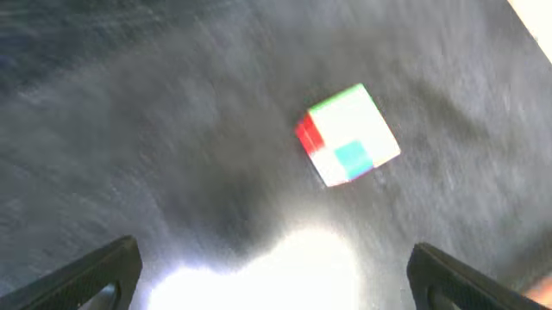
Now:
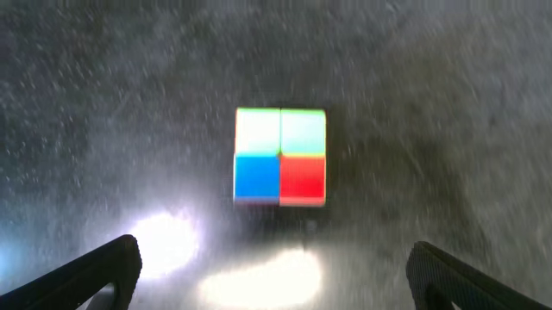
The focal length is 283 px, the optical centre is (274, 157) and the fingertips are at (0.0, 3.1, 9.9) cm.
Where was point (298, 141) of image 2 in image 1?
[361, 118]
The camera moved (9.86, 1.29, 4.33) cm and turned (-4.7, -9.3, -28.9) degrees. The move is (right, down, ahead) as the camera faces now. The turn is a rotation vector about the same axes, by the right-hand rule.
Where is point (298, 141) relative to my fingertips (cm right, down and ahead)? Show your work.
In image 1: (361, 118)
Lens distortion: small
Corrected for the turn = (361, 118) rotated by (4.7, 9.3, 28.9) degrees = (428, 154)
Shift in x = 428 - 298 = 130 px
Pixels from centre = 428 - 274 = 154 px
Depth = (focal length · move right - pixels from centre · move ahead) / shift = (283 · 9.86 - 154 · 4.33) / 130 = (2790.38 - 666.82) / 130 = 2123.56 / 130 = 16.3 cm
Right of the camera = (x - centre x) · depth / focal length = (298 - 274) · 16.3 / 283 = 1.4 cm
Down from the camera = (y - centre y) · depth / focal length = (141 - 157) · 16.3 / 283 = -0.9 cm
Offset = (right, down, depth) - fingertips = (1.4, -0.9, 16.3) - (0.0, 3.1, 9.9) = (1.4, -4.0, 6.4) cm
Between the fingers? no
